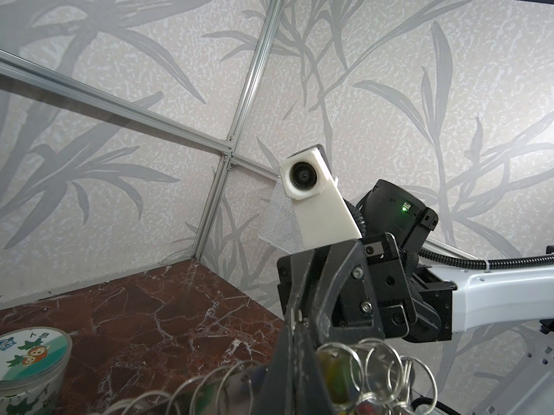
farther-by the surface at (352, 96) vs the surface at (318, 292) ... 54.9 centimeters.
3D dist the surface at (318, 292) to the surface at (134, 271) ... 68.8 centimeters.
closer to viewer the surface at (99, 54) vs the surface at (303, 378) ... The surface at (303, 378).
more remote of the surface at (134, 271) and the surface at (107, 312) ... The surface at (134, 271).
distance from camera to the surface at (140, 120) ... 52.5 centimeters.
